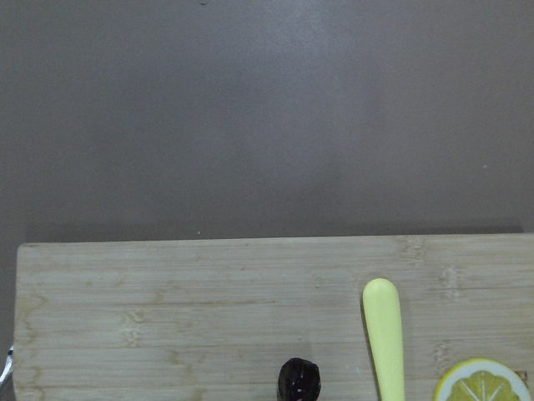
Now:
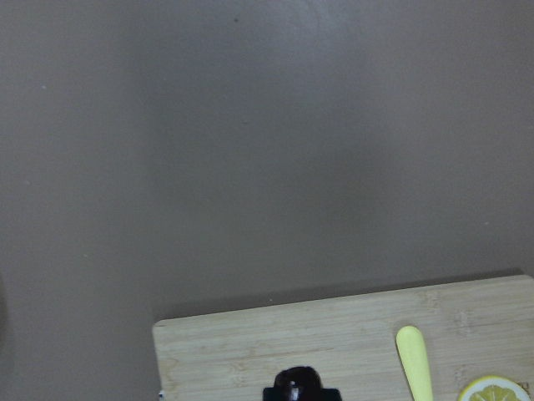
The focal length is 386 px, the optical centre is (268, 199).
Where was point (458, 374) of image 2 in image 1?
[439, 353]
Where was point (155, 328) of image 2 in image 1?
[22, 249]
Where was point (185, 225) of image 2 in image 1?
[96, 118]
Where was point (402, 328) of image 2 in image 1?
[372, 282]
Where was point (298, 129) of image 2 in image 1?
[266, 19]
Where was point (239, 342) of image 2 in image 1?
[142, 281]
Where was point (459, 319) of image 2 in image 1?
[446, 277]
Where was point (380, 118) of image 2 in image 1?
[369, 21]
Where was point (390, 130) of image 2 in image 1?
[380, 38]
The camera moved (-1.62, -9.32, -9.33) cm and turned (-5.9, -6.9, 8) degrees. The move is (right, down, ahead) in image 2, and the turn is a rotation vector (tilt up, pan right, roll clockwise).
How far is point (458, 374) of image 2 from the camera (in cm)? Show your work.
Same point in image 1: (439, 353)
Lens distortion: small
With the camera's turn undone = (439, 353) rotated by (5.9, 6.9, -8) degrees = (509, 288)
Parallax in y = 288 - 374 = -86 px
Pixels from centre = 288 - 199 = 89 px
Depth = (focal length × move down - pixels from centre × move ahead) / parallax = (386 × (-9.32) - 89 × (-9.33)) / (-86) = (-3597.52 - (-830.37)) / (-86) = -2767.15 / (-86) = 32.2 cm
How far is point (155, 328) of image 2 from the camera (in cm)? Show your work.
Same point in image 1: (22, 249)
Lens distortion: small
With the camera's turn undone = (22, 249) rotated by (5.9, 6.9, -8) degrees = (91, 235)
Parallax in y = 235 - 328 = -93 px
Pixels from centre = 235 - 199 = 36 px
Depth = (focal length × move down - pixels from centre × move ahead) / parallax = (386 × (-9.32) - 36 × (-9.33)) / (-93) = (-3597.52 - (-335.88)) / (-93) = -3261.64 / (-93) = 35.1 cm
